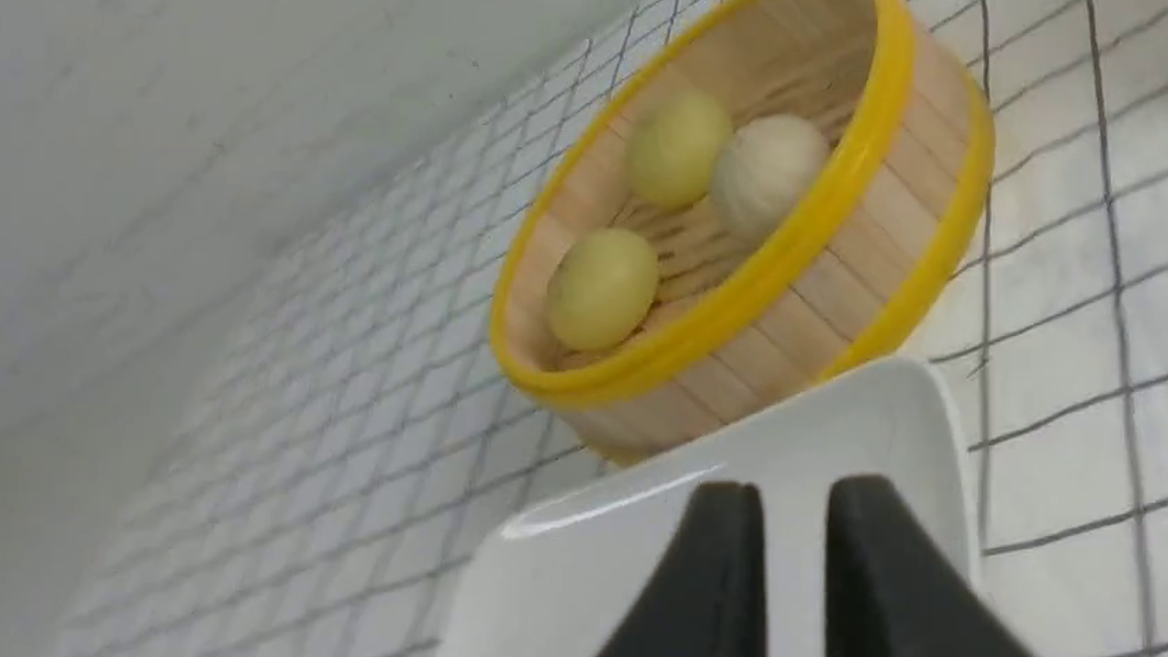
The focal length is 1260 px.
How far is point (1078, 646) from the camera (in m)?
0.32
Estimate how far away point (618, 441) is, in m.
0.48
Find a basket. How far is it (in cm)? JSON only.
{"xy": [775, 313], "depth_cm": 42.1}
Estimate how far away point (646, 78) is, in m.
0.59
